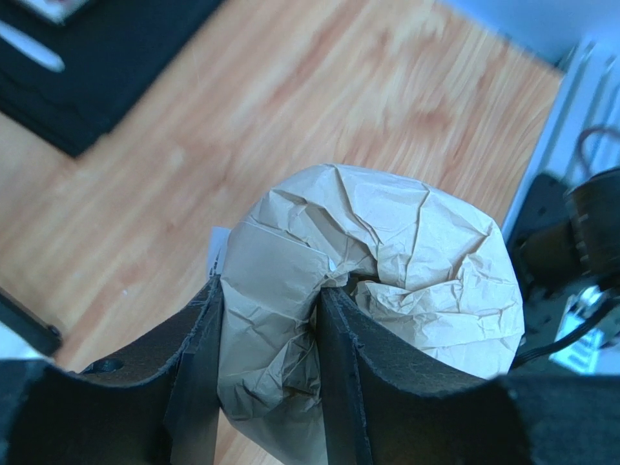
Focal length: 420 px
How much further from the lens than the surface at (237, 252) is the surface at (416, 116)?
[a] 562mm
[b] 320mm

[b]

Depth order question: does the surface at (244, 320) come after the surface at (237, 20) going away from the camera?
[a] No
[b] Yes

[a]

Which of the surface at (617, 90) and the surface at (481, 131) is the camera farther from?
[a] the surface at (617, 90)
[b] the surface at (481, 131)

[a]

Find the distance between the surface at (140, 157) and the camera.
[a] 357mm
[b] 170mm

[a]

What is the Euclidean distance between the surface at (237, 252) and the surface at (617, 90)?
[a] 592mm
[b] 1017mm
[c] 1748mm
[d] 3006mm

[a]

